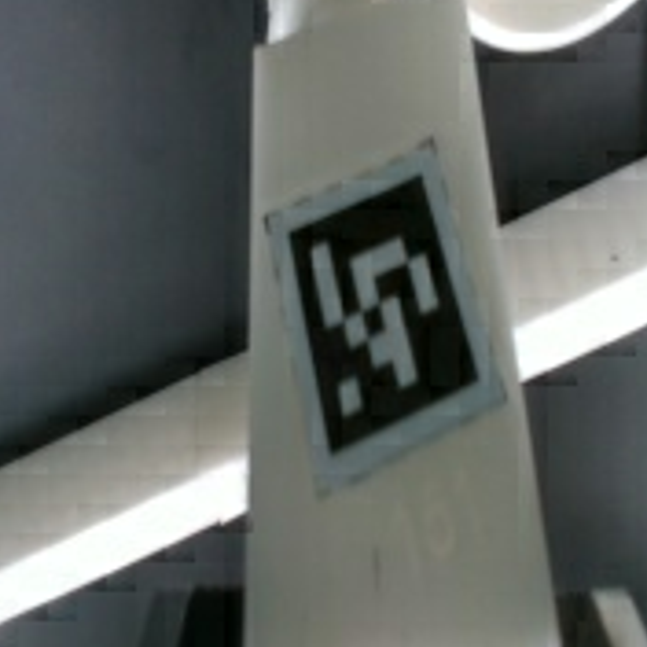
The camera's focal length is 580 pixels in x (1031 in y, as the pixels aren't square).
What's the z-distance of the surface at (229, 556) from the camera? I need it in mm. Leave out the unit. 308
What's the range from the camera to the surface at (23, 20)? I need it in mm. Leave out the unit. 175
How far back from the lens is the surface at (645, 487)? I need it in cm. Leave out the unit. 33.1
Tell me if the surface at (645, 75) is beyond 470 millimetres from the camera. Nope
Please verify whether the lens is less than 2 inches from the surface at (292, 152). Nope
